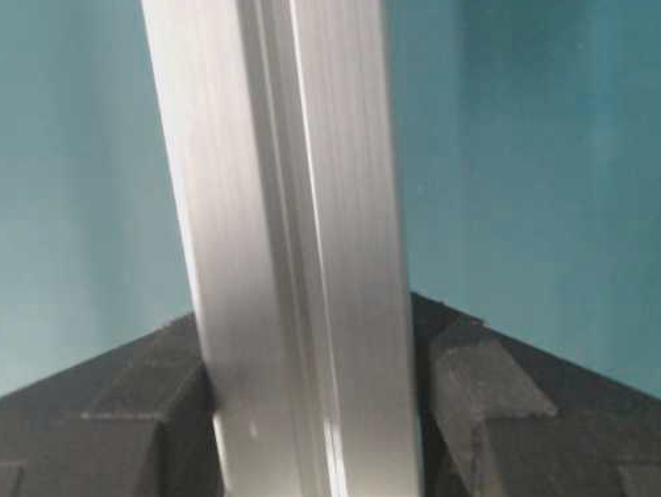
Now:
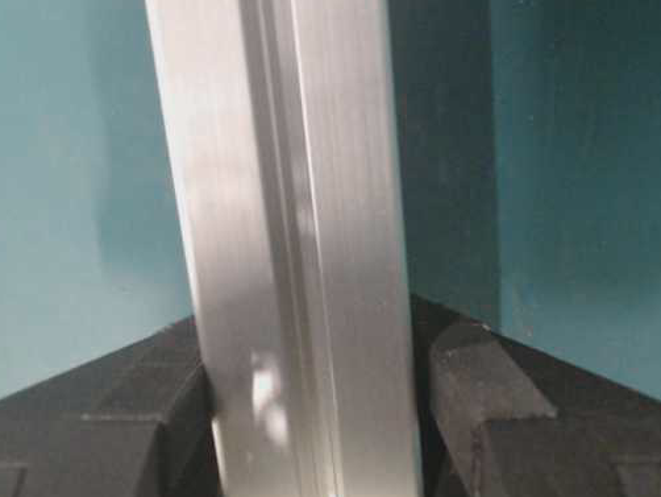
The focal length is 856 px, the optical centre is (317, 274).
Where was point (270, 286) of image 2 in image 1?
moved
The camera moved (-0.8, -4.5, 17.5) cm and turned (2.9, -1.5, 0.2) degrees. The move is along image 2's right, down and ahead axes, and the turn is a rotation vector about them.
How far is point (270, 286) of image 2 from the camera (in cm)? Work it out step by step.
Same point in image 1: it moved, so can't triangulate
Depth by eye ≈ 11.1 cm
